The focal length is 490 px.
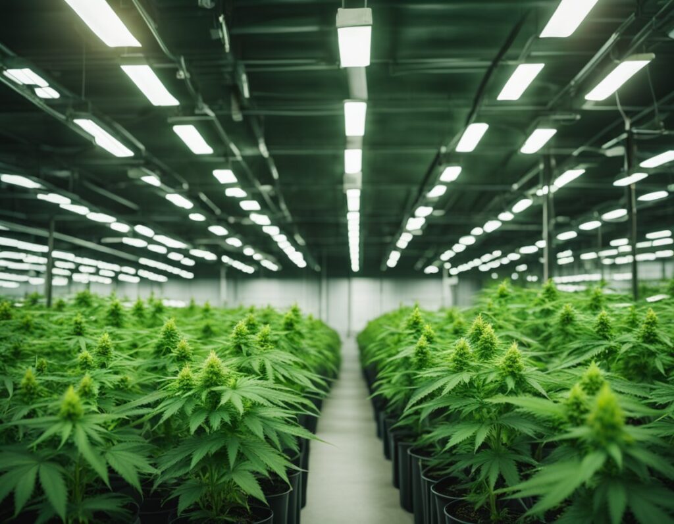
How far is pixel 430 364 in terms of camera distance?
106 inches

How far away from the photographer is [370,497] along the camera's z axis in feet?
13.2

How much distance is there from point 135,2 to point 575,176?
645 cm

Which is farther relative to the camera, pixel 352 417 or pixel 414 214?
pixel 414 214

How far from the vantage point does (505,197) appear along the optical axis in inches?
486

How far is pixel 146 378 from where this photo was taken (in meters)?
2.13

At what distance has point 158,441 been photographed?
283 cm

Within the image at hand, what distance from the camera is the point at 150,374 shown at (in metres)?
2.34

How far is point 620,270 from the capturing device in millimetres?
23344

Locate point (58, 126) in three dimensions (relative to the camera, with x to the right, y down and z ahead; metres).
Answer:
(-5.16, -2.52, 9.02)

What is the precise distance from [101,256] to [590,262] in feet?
76.2

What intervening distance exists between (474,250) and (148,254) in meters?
15.8

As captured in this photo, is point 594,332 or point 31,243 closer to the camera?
point 594,332

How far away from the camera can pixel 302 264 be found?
2238cm

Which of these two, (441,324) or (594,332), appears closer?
(594,332)

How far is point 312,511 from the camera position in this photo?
3.71m

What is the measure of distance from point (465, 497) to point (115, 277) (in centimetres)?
2732

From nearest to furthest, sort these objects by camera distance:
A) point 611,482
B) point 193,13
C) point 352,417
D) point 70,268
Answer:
point 611,482
point 193,13
point 352,417
point 70,268

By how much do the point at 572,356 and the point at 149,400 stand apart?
2.05m

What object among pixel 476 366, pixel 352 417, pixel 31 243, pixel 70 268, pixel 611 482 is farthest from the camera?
pixel 70 268

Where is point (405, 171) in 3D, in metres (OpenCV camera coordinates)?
(1.66, -2.21, 11.84)

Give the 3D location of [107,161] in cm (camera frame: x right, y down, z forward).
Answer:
(-424, -186, 898)

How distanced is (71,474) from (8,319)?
6.65 ft
